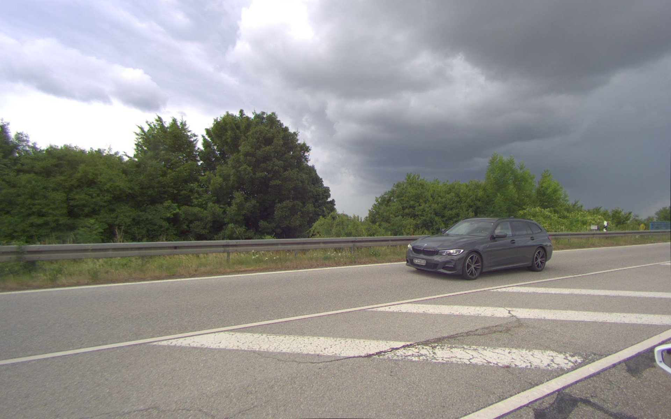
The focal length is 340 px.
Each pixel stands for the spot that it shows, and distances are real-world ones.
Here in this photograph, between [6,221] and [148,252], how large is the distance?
10028 mm

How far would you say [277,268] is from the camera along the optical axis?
894 centimetres

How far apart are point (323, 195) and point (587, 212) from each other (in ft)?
82.7

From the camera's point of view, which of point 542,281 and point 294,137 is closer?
point 542,281

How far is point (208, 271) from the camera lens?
26.7 feet

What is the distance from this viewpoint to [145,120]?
2196cm

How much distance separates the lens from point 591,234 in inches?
802

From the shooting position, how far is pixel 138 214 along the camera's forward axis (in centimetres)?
1699

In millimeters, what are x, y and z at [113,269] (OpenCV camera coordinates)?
(-4850, 1191, 7419)

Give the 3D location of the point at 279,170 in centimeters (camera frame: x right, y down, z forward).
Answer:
(-330, -226, 1933)

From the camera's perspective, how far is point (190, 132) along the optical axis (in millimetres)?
22716

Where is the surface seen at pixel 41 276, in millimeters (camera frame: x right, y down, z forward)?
(-5820, 1222, 6745)

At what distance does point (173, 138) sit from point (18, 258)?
53.5ft

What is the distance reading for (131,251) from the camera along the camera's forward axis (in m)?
7.85

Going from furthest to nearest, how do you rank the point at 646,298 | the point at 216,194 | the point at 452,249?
1. the point at 216,194
2. the point at 452,249
3. the point at 646,298

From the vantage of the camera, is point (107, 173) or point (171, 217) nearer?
point (107, 173)

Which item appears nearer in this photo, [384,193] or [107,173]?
[107,173]

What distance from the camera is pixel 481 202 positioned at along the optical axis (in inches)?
835

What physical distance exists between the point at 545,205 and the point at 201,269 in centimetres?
2747

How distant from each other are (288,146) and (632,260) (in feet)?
56.0

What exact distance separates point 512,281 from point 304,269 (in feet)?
15.9

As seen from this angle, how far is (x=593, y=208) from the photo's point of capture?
28603mm

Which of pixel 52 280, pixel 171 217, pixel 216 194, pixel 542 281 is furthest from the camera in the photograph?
pixel 216 194
